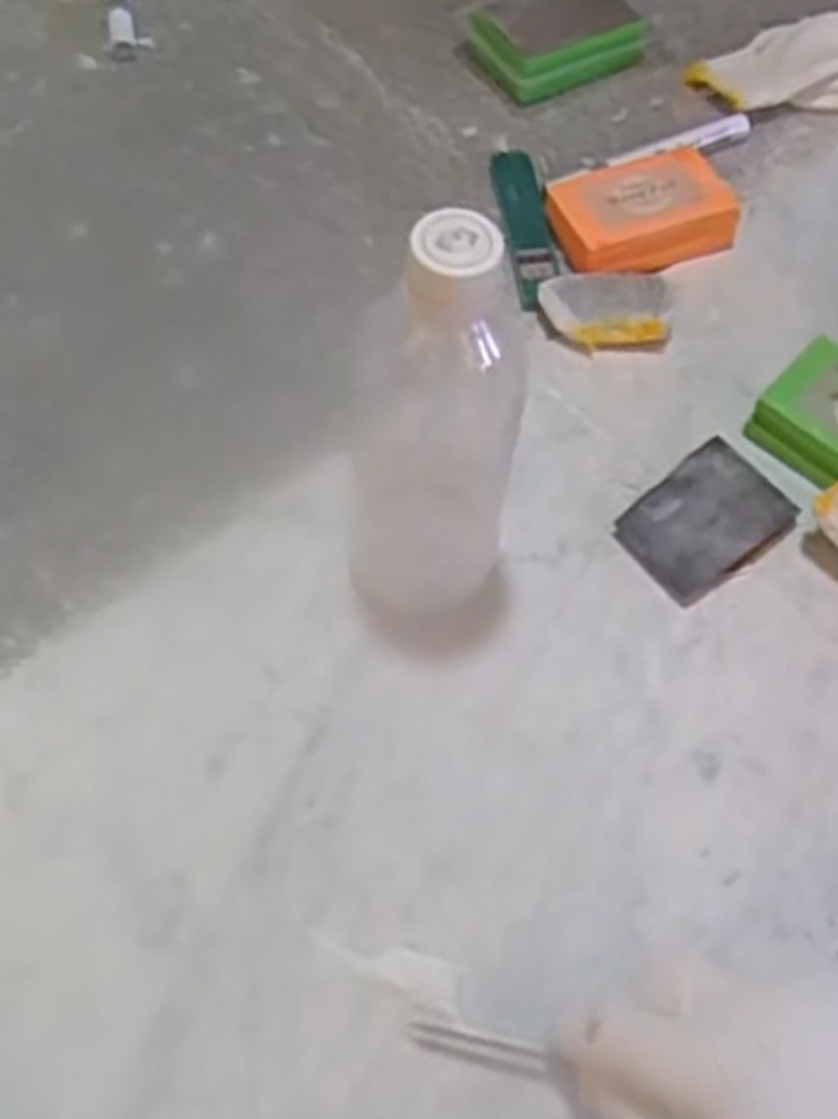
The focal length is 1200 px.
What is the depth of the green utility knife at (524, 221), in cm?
67.5
